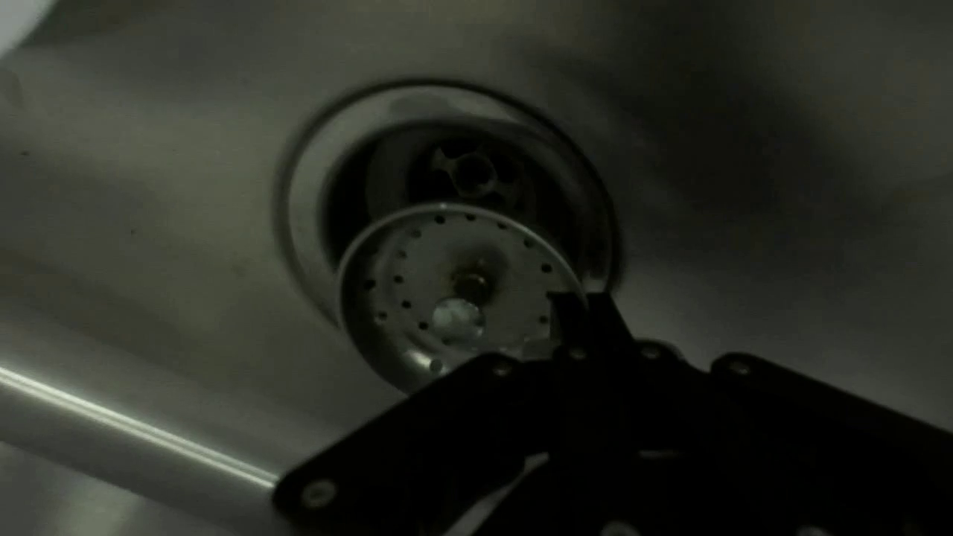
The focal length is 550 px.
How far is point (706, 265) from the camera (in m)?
0.175
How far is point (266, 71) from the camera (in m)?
0.166
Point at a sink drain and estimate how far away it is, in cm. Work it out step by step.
Position in the image: (421, 144)
Opposite edges: (283, 211), (594, 178)
Span in pixels = √((594 − 283)² + (211 − 178)²) = 313 px
Physical span ≈ 10.7 cm
Depth = focal length × physical span ÷ span in pixels = 550 × 10.7 ÷ 313 = 18.8 cm
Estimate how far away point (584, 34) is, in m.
0.143
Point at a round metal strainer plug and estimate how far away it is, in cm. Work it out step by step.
Position in the image: (451, 272)
Opposite edges: (339, 319), (563, 256)
Span in pixels = √((563 − 339)² + (319 − 256)²) = 233 px
Physical span ≈ 7.7 cm
Depth = focal length × physical span ÷ span in pixels = 550 × 7.7 ÷ 233 = 18.2 cm
